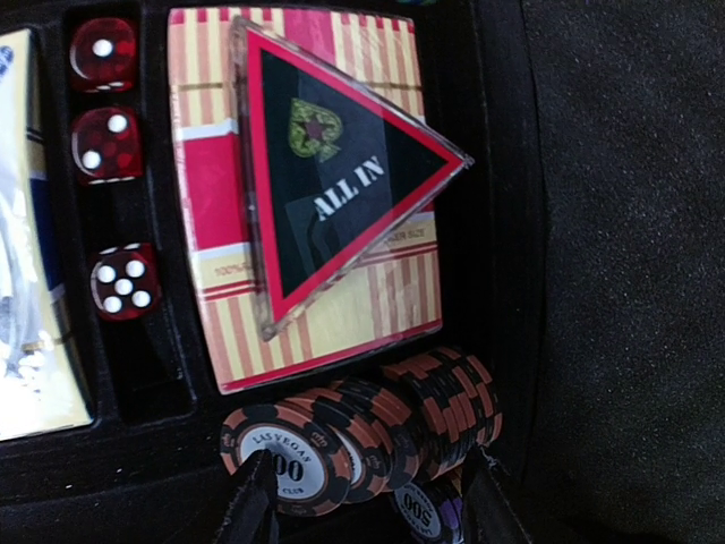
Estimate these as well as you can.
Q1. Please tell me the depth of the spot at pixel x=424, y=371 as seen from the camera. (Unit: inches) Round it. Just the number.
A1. 4

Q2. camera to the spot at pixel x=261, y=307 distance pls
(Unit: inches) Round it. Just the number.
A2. 3

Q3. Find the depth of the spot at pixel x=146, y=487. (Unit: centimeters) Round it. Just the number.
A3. 9

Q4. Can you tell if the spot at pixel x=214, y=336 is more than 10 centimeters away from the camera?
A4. no

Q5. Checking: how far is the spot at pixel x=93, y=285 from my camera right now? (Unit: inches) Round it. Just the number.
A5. 3

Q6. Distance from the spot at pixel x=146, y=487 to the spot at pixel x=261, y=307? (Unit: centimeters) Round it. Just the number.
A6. 7

